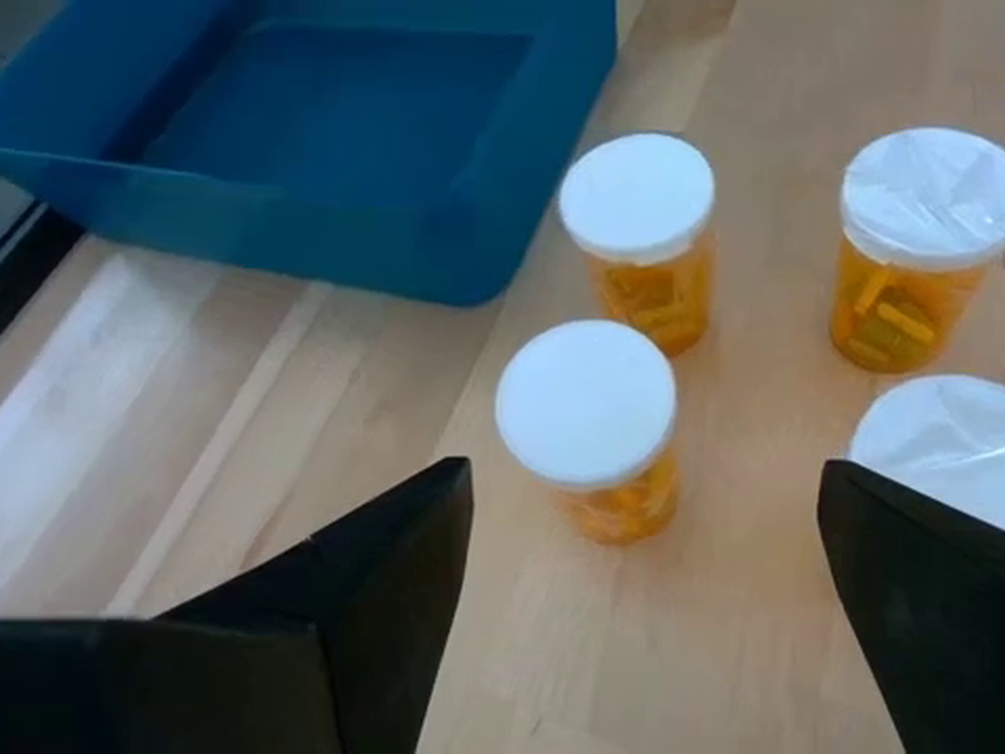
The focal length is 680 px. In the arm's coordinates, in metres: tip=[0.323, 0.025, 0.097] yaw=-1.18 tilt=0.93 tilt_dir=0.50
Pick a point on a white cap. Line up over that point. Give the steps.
White cap: at (955, 436)
Going straight down, the gripper lands at: (674, 646)
Gap right in the image ≈ 0.065 m
Gap up in the image ≈ 0.025 m
Image right, in the arm's axes = (cos(yaw), sin(yaw)) = (cos(-1.18), sin(-1.18)) = (0.381, -0.925)
Image up, in the arm's axes = (-sin(yaw), cos(yaw)) = (0.925, 0.381)
Move = gap right × image right + gap up × image up = 0.065 × (0.381, -0.925) + 0.025 × (0.925, 0.381) = (0.048, -0.051) m
New position = tip + move = (0.323, 0.025) + (0.048, -0.051) = (0.371, -0.026) m
Distance to move = √(0.048² + (-0.051)²) = 0.070 m
Lined up to begin with (within 0.02 m)? 0.070 ≥ 0.02, so no
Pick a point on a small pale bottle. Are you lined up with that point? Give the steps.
Small pale bottle: at (639, 185)
Going straight down, the gripper lands at: (674, 646)
Gap right in the image ≈ 0.002 m
Gap up in the image ≈ 0.114 m
Image right, in the arm's axes = (cos(yaw), sin(yaw)) = (cos(-1.18), sin(-1.18)) = (0.381, -0.925)
Image up, in the arm's axes = (-sin(yaw), cos(yaw)) = (0.925, 0.381)
Move = gap right × image right + gap up × image up = 0.002 × (0.381, -0.925) + 0.114 × (0.925, 0.381) = (0.106, 0.042) m
New position = tip + move = (0.323, 0.025) + (0.106, 0.042) = (0.429, 0.067) m
Distance to move = √(0.106² + 0.042²) = 0.114 m
Lined up (within 0.02 m)? 0.114 ≥ 0.02, so no
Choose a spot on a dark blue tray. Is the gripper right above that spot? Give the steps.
Dark blue tray: at (327, 139)
Going straight down, the gripper lands at: (674, 646)
Gap right in the image ≈ -0.156 m
Gap up in the image ≈ 0.249 m
Image right, in the arm's axes = (cos(yaw), sin(yaw)) = (cos(-1.18), sin(-1.18)) = (0.381, -0.925)
Image up, in the arm's axes = (-sin(yaw), cos(yaw)) = (0.925, 0.381)
Move = gap right × image right + gap up × image up = -0.156 × (0.381, -0.925) + 0.249 × (0.925, 0.381) = (0.171, 0.239) m
New position = tip + move = (0.323, 0.025) + (0.171, 0.239) = (0.494, 0.264) m
Distance to move = √(0.171² + 0.239²) = 0.294 m
Lined up (within 0.02 m)? 0.294 ≥ 0.02, so no
